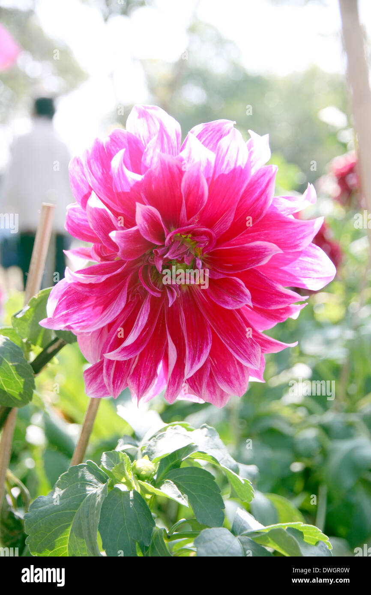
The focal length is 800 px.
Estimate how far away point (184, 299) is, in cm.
53.3
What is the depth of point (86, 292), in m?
0.495
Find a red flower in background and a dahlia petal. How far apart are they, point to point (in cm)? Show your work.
Red flower in background: pixel (345, 177), depth ~ 146.8 cm
Dahlia petal: pixel (227, 182), depth ~ 50.4 cm
Offset in the image plane ~ 30.8 cm
Depth offset = 146.8 - 50.4 = 96.4 cm
Total distance = sqrt(offset in the image plane**2 + depth offset**2) = sqrt(30.8**2 + 96.4**2) = 101.2 cm
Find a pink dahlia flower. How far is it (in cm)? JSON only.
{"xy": [182, 260], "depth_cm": 52.8}
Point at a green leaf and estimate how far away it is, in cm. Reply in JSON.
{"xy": [282, 535], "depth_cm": 53.0}
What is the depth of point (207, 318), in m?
0.529
